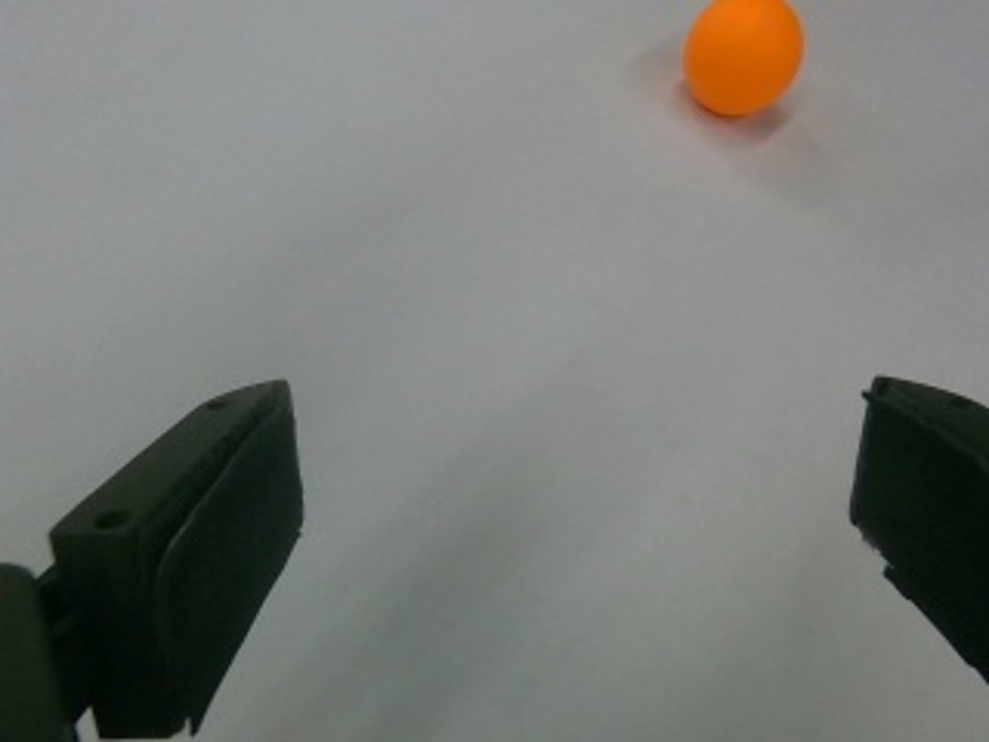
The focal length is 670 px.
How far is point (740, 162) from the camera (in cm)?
23.4
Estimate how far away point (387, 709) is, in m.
0.139
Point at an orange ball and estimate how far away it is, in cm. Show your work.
Location: (743, 41)
Edge pixels: (684, 58), (798, 58)
Size in pixels = 798 - 684 = 114 px
Actual size ≈ 3.7 cm
Distance from the camera = focal length · actual size / size in pixels = 670 · 3.7 / 114 = 21.7 cm
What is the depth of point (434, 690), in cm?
14.1
